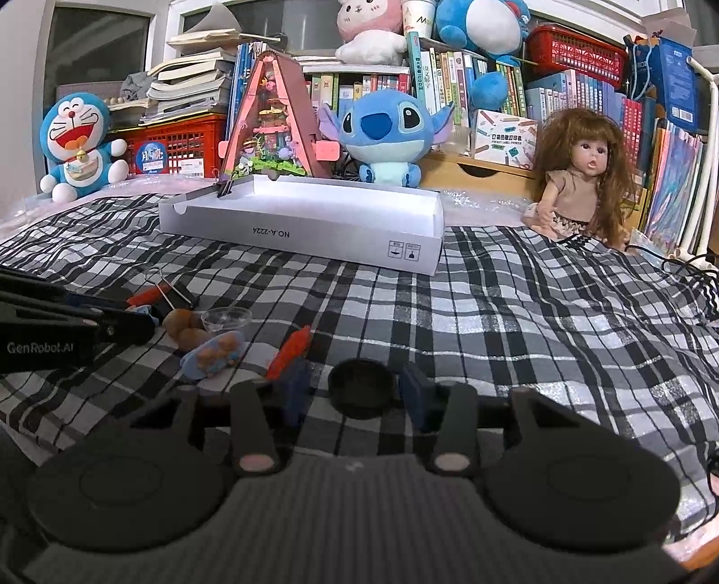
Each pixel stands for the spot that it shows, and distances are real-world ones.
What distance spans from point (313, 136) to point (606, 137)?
1.589 feet

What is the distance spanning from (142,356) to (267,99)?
1.539ft

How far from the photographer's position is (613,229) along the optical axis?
407 mm

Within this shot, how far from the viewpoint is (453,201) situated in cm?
54.0

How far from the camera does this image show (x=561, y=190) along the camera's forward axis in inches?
17.55

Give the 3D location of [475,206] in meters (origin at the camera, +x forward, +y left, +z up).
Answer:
(0.532, -0.203, 0.136)

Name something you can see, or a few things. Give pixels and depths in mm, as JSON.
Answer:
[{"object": "black disc", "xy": [362, 387], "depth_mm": 147}]

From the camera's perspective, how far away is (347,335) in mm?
199

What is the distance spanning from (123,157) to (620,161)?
99.4 cm

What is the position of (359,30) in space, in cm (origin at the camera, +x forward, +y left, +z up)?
(56.0, -0.8, 54.3)

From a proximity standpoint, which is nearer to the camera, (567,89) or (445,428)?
(445,428)

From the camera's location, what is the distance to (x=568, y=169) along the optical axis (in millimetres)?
436

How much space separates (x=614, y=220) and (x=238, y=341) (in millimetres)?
544

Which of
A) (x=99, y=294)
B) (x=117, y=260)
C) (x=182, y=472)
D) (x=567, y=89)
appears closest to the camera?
(x=182, y=472)

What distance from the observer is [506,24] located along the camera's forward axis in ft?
1.521

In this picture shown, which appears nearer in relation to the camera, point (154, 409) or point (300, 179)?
point (154, 409)

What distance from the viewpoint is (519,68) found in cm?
54.6

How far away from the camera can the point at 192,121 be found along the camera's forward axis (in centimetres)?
55.5
